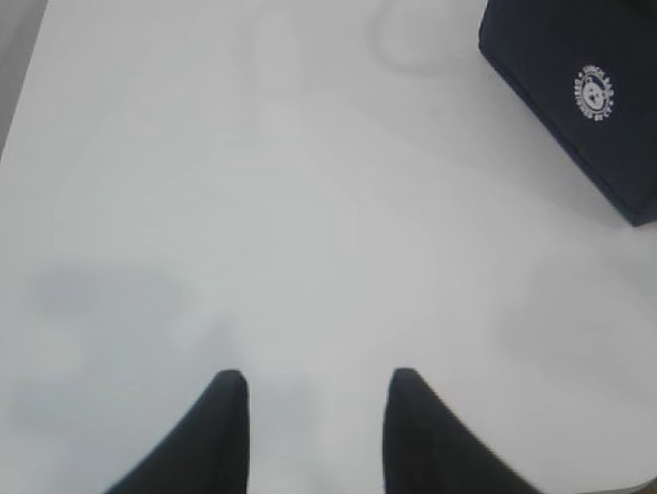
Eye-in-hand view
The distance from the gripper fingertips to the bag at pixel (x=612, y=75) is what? 342 mm
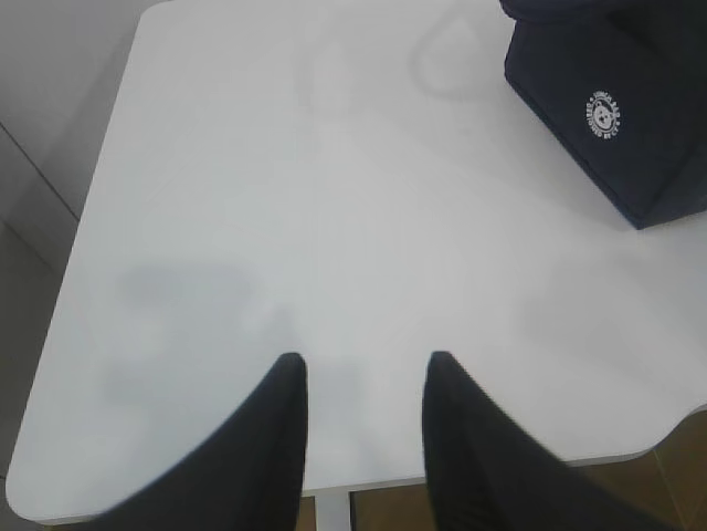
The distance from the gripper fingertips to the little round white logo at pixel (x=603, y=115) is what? 356 mm
